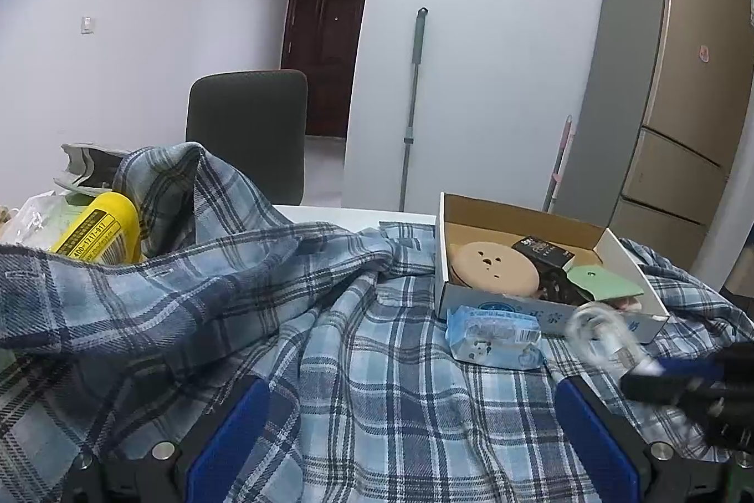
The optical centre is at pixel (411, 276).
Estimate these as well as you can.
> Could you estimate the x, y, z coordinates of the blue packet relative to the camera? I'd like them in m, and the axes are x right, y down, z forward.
(0.062, 0.045, 0.251)
